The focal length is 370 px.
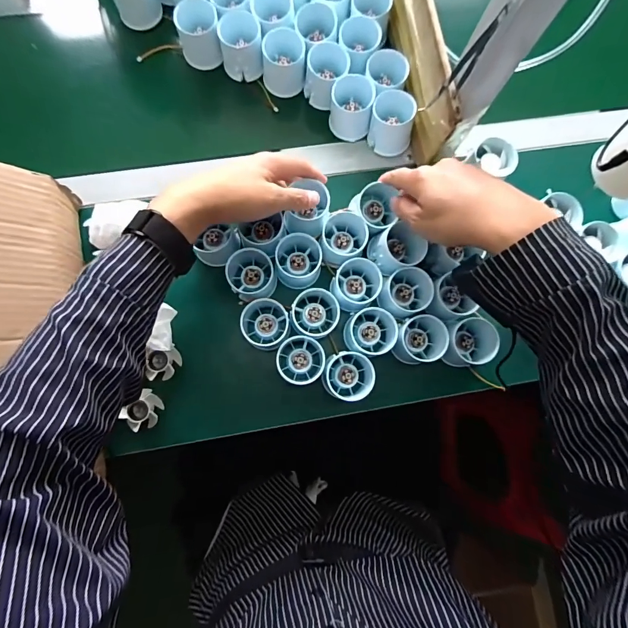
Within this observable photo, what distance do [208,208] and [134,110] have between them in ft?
3.139

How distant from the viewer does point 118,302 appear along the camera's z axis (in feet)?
0.907

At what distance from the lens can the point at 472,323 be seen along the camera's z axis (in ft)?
1.472

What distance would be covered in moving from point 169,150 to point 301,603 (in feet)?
3.950

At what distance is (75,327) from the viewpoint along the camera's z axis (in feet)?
0.843

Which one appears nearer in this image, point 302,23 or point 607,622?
point 607,622

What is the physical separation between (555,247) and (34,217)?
478 millimetres

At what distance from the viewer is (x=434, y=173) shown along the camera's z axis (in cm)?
33.8

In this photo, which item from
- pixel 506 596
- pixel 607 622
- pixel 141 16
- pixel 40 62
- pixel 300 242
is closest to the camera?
pixel 607 622

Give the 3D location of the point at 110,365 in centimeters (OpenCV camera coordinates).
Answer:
(-14.7, 3.7, 26.9)

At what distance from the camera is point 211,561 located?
21.02 inches

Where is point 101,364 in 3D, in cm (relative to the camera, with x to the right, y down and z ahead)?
(-15.0, 3.6, 26.4)

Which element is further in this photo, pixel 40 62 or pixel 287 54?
pixel 40 62

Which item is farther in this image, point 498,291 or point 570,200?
point 570,200

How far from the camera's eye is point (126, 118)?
42.13 inches

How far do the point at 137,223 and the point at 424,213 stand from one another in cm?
24.5

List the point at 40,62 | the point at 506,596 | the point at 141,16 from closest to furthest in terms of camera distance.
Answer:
1. the point at 141,16
2. the point at 506,596
3. the point at 40,62

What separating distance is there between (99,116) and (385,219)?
1028mm

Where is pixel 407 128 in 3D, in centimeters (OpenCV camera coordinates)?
(11.7, -23.3, 46.8)

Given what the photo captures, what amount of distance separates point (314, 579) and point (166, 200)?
450 mm

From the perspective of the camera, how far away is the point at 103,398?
0.265m

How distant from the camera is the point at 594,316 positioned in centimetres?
26.9

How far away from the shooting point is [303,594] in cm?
42.9
